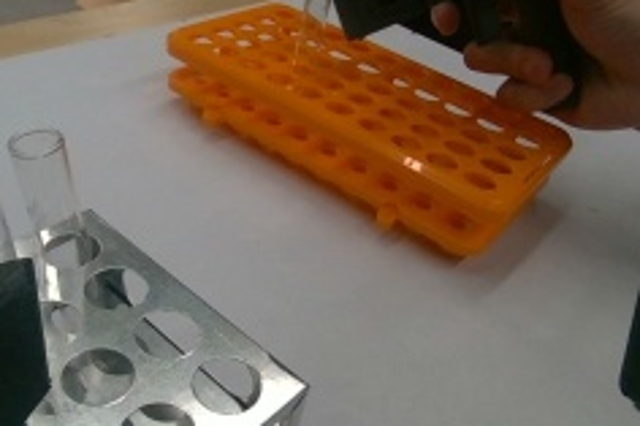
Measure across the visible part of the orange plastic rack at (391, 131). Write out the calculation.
Physical span ≈ 24.2 cm
Opposite edges: (168, 37), (526, 202)
Apparent span = √((526 − 168)² + (202 − 37)²) = 394 px
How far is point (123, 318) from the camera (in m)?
0.17
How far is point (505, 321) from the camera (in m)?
0.30
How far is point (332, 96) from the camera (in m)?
0.35
